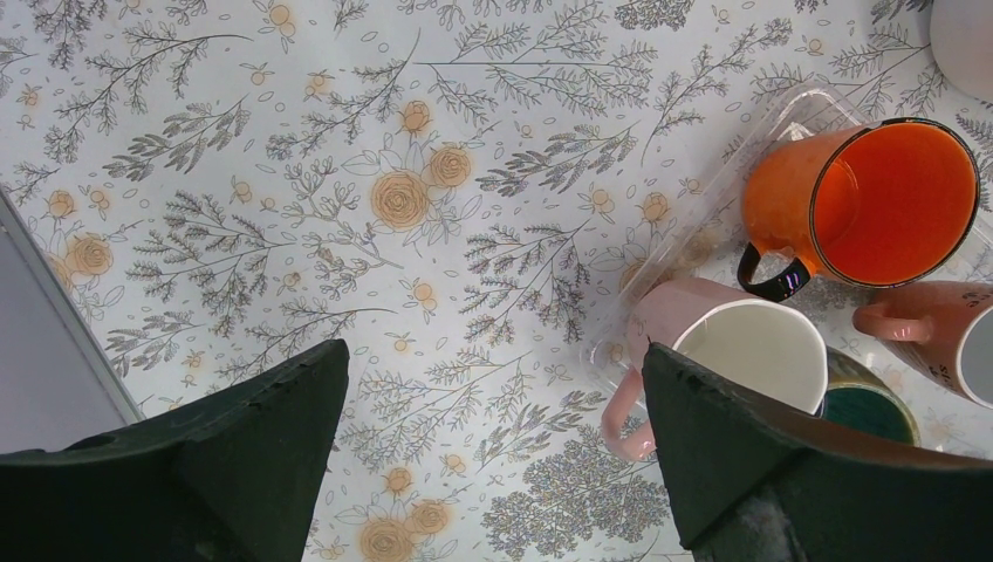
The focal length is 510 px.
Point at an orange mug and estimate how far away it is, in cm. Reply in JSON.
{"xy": [860, 201], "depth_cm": 33.1}
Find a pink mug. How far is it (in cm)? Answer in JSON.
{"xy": [929, 316], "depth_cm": 29.3}
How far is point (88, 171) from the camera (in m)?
0.340
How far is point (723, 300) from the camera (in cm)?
24.9
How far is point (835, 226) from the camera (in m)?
0.336
